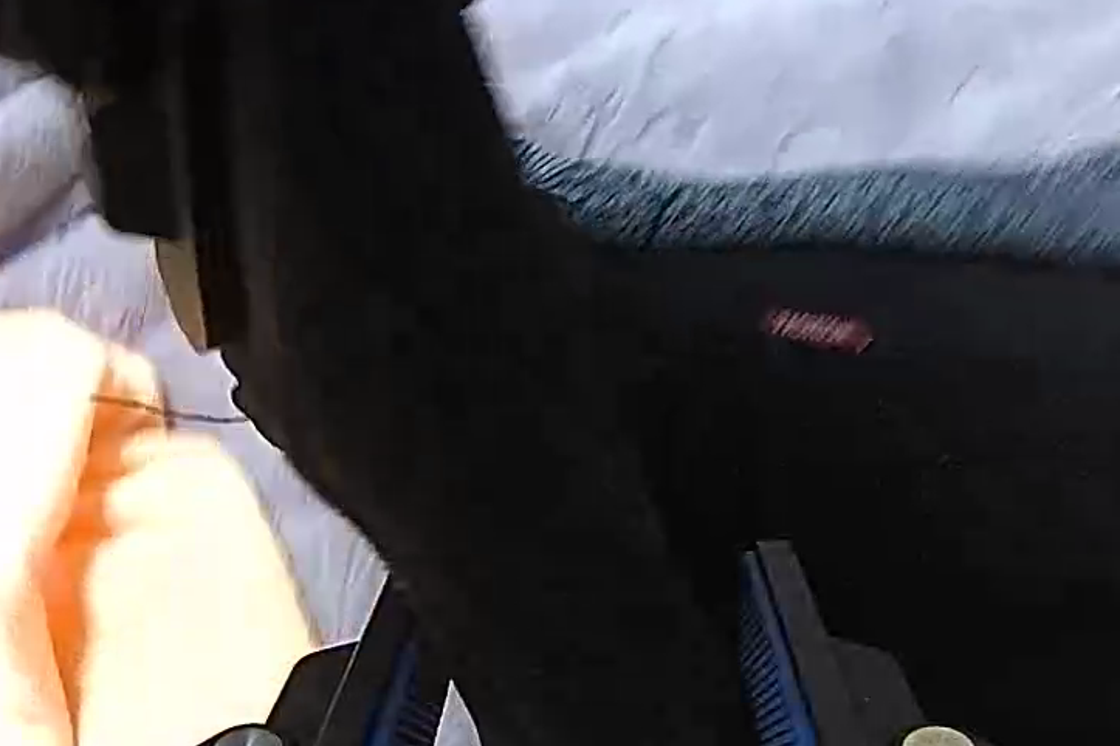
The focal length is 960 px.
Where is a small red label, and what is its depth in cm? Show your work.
Location: (827, 331)
Edge pixels: (763, 320), (874, 339)
Apparent size = √((874 - 763)² + (339 - 320)²) = 113 px
Actual size ≈ 2.6 cm
Distance = focal length × actual size / apparent size = 960 × 2.6 / 113 = 22.1 cm
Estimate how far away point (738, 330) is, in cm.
22.3
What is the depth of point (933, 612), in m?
0.174
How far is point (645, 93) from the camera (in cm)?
30.1
